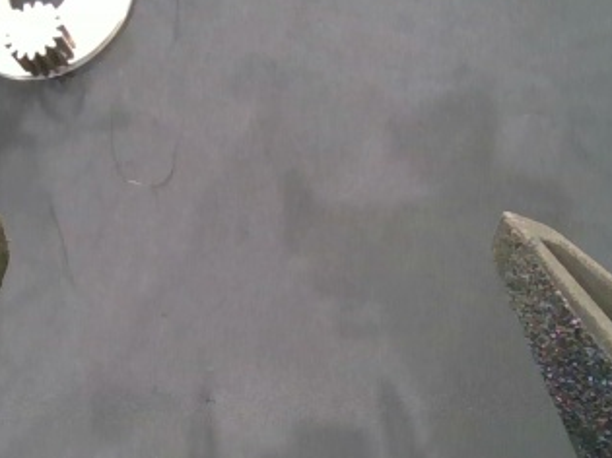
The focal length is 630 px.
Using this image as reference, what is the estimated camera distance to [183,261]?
38.2 centimetres

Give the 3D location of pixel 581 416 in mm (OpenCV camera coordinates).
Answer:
(41, 29, 104)

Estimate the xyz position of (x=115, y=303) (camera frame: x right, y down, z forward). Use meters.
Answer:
(-0.118, 0.046, 0.375)

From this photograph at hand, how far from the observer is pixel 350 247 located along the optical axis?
384 mm

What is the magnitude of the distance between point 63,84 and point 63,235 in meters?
0.108

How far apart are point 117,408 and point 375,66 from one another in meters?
0.265

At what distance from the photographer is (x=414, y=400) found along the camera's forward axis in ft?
1.187

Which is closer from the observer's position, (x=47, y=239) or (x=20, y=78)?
(x=47, y=239)

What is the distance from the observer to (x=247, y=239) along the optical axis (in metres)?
0.386

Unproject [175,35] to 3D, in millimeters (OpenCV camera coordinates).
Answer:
(-89, -130, 423)

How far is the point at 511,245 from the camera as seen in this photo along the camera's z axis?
12.8cm

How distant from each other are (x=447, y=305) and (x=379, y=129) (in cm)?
11.4

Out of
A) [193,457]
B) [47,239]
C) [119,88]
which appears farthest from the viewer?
[119,88]

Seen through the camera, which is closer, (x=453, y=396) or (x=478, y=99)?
(x=453, y=396)

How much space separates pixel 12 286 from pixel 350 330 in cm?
21.3

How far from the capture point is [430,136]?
1.319 ft

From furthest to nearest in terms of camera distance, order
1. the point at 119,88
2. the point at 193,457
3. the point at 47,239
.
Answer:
the point at 119,88 → the point at 47,239 → the point at 193,457

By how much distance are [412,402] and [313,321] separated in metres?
0.070

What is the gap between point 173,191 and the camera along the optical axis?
0.394 meters

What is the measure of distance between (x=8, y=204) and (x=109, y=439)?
16.8 cm

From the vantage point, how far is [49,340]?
370 mm

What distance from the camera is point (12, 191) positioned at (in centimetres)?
39.5

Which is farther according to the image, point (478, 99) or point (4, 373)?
point (478, 99)
